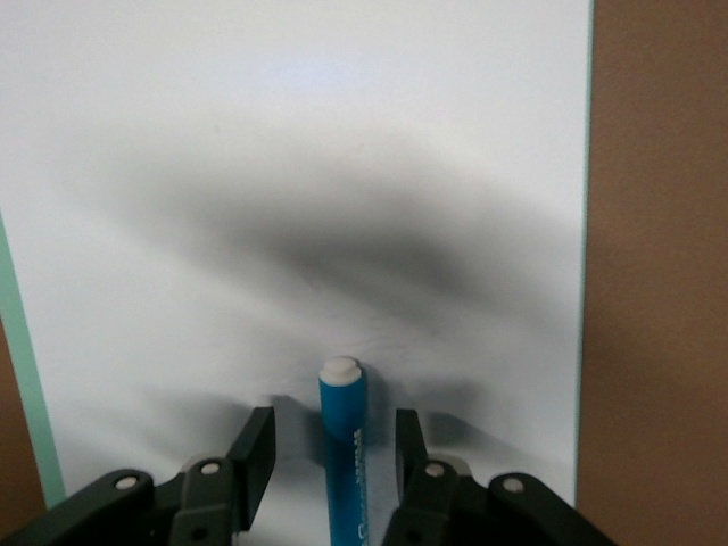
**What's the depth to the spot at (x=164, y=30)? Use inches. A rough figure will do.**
Depth: 6 in.

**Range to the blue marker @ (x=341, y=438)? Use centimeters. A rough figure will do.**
The camera is 16 cm from the blue marker @ (x=341, y=438).

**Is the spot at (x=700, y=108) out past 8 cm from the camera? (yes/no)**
yes

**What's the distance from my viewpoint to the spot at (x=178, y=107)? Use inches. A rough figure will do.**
Close to 6 in.

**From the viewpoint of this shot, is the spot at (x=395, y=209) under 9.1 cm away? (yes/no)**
no

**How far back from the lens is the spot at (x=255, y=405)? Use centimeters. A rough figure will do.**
About 17 cm.

